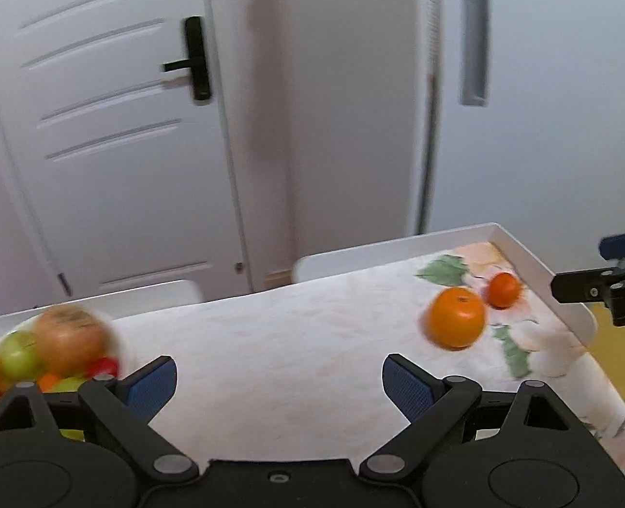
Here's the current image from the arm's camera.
<question>How much farther off is point (252, 36) than point (340, 47)? Measure in inches.</question>
<answer>About 16 inches</answer>
<question>What's the distance to point (360, 253) from the camera position? Measure in inches.</question>
<answer>About 16 inches</answer>
<question>Find the difference in distance from the camera, point (75, 177) versus point (234, 321). Measure in inches.</question>
<answer>About 26 inches</answer>
<question>Give me the depth of point (571, 207). Measure in inches.</question>
<answer>About 24 inches</answer>
<question>Between point (234, 321) and point (472, 109), what's the distance? Measure in inches.</question>
<answer>About 16 inches</answer>
<question>How far is point (472, 109) from where the picture was taken? Measure in inches.</question>
<answer>About 17 inches</answer>
